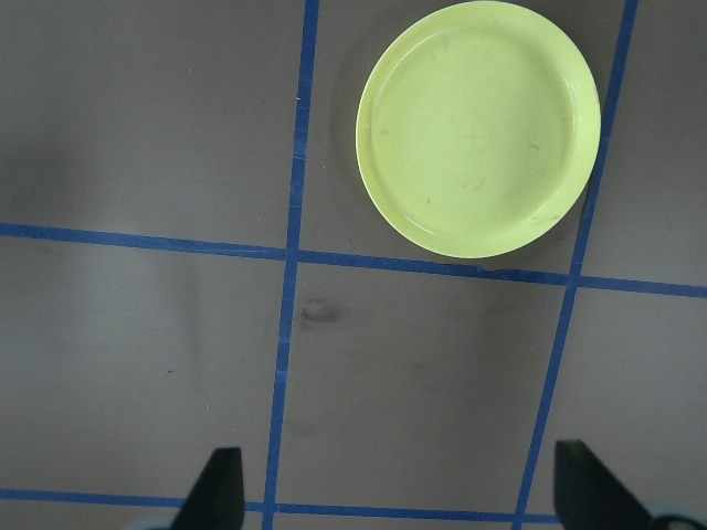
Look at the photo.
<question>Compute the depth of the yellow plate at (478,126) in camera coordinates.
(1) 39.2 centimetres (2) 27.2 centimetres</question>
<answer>1</answer>
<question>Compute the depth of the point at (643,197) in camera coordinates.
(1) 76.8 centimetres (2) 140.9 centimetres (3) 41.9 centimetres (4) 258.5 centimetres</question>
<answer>3</answer>
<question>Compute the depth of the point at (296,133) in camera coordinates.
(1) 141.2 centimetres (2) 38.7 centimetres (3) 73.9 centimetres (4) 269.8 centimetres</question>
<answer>2</answer>
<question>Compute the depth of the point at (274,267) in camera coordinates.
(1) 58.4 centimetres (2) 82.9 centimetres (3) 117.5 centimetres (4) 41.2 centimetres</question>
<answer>4</answer>
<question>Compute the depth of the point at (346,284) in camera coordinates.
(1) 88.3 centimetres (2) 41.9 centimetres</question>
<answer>2</answer>
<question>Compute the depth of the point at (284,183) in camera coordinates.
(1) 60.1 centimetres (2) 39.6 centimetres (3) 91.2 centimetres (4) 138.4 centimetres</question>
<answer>2</answer>
